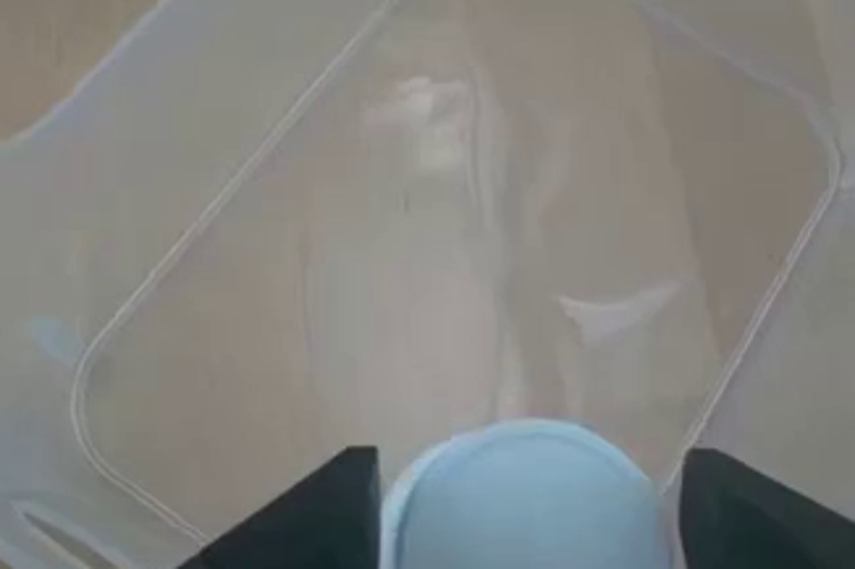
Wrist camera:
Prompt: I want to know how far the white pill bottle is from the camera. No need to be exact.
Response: 11 centimetres

